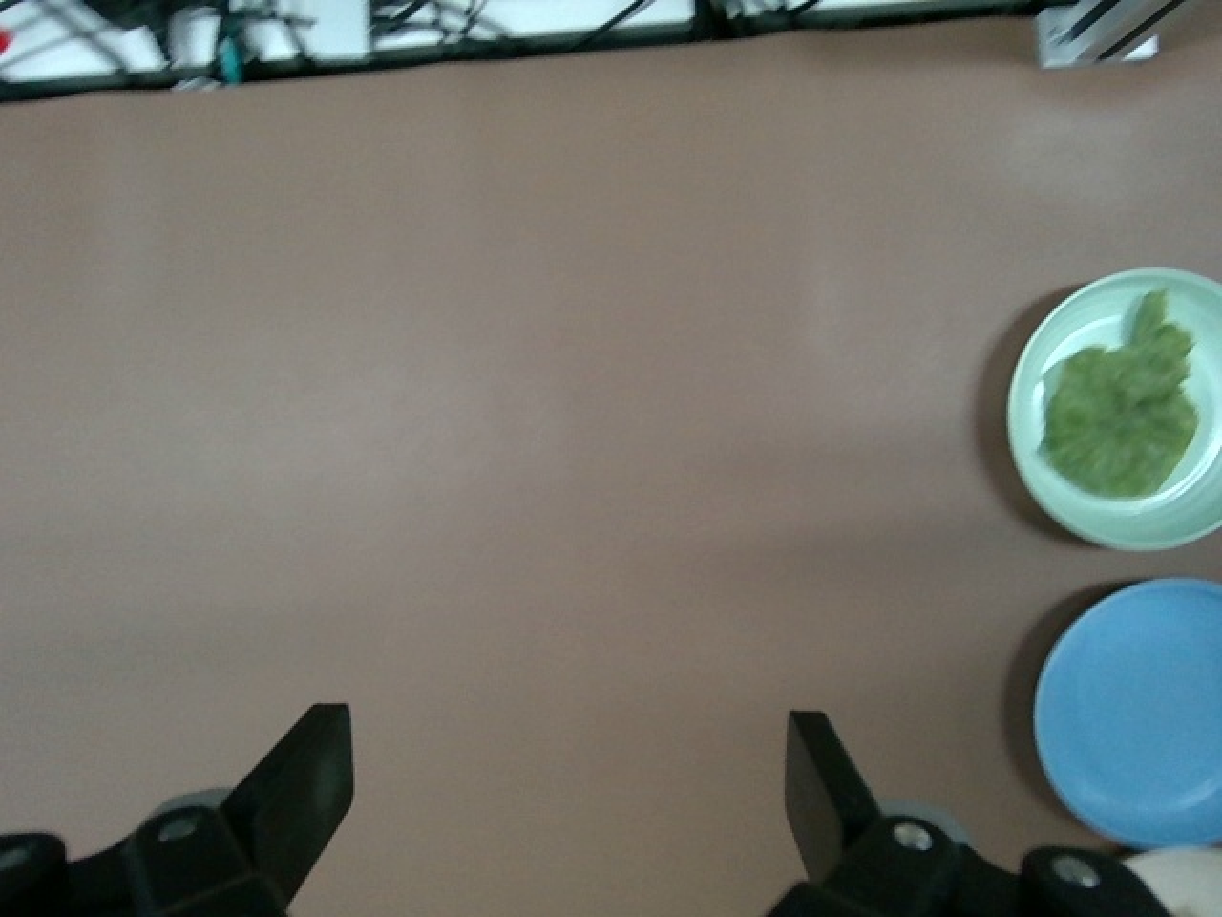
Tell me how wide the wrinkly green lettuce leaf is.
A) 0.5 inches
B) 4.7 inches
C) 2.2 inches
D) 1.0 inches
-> B
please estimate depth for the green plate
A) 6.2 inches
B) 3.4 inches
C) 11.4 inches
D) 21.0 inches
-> D
